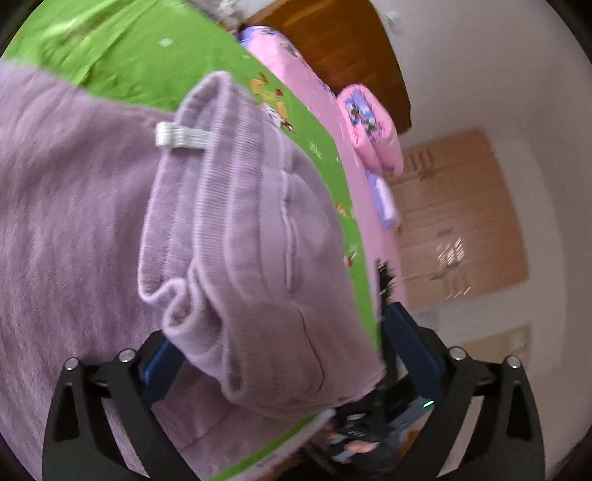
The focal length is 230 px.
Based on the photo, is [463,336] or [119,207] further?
[463,336]

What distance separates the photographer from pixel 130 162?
10.9 centimetres

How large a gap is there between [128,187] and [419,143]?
3.18m

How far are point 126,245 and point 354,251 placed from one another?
42.9 centimetres

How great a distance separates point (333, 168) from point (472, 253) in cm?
258.3

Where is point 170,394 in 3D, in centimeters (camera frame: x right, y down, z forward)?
(-7.2, 8.8, 9.7)

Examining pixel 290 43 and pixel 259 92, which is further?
pixel 290 43

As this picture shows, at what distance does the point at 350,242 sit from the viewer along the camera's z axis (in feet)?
1.51

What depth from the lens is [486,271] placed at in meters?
2.04

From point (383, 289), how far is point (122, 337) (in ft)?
3.33

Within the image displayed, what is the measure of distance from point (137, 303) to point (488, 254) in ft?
9.95

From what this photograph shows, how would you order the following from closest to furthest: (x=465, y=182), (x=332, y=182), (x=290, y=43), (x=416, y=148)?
(x=332, y=182), (x=290, y=43), (x=465, y=182), (x=416, y=148)

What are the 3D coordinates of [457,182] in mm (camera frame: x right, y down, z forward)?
(1966, -708, 2285)

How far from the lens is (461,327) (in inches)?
91.69

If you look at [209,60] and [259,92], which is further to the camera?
[259,92]

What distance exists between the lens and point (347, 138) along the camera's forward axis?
4.181 feet

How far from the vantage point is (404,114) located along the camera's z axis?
1870 mm

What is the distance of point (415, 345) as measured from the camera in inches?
3.19

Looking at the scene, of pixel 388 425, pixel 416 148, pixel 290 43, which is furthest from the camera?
pixel 416 148

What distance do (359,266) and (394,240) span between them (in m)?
1.53

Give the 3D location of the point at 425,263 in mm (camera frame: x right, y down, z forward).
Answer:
(1520, 267, 2435)

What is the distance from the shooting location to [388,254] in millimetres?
1391

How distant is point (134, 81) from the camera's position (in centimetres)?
12.0
